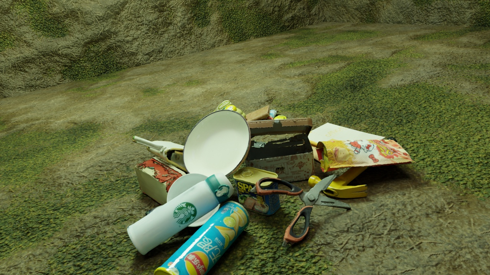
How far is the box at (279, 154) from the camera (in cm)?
91.9
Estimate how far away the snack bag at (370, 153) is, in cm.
84.8
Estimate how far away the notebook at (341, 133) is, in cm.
103.8
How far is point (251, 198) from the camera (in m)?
0.768
